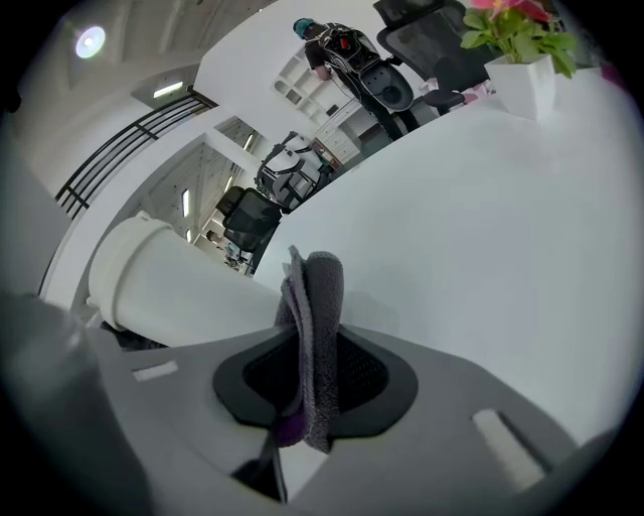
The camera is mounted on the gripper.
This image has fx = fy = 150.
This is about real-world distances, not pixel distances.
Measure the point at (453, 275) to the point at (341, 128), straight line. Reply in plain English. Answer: About 2776 mm, straight-line.
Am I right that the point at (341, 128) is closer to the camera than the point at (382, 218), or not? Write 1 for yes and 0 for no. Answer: 0
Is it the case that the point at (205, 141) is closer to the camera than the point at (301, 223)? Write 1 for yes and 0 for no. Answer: 0
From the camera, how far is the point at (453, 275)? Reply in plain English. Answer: Close to 88 mm.
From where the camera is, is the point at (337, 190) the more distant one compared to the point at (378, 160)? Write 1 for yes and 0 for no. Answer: 1
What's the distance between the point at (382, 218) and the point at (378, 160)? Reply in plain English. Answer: Straight line: 147 mm.
